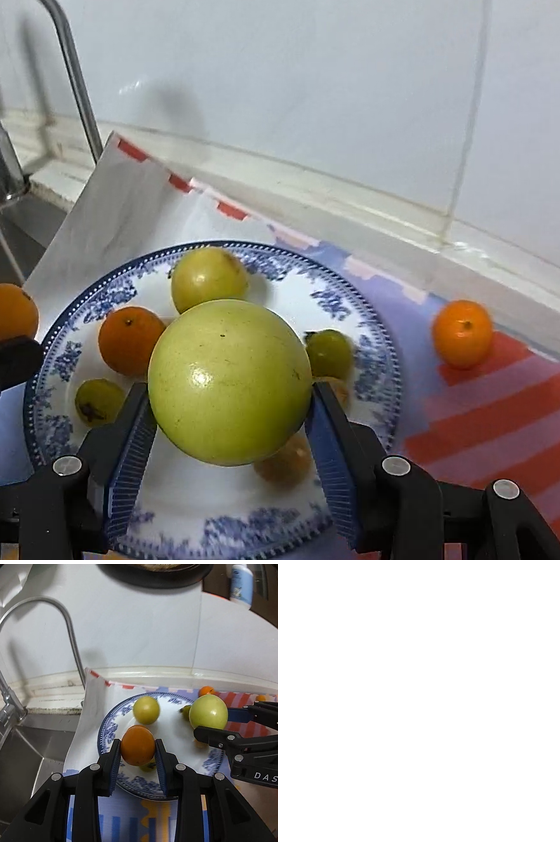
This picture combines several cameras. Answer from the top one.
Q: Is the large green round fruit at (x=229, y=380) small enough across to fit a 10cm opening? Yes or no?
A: yes
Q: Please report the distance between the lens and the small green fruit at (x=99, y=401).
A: 19.1cm
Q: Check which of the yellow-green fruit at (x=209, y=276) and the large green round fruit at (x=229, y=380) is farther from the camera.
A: the yellow-green fruit
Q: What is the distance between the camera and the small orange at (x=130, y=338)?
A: 21.2cm
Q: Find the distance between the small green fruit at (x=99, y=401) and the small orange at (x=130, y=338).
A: 4.0cm
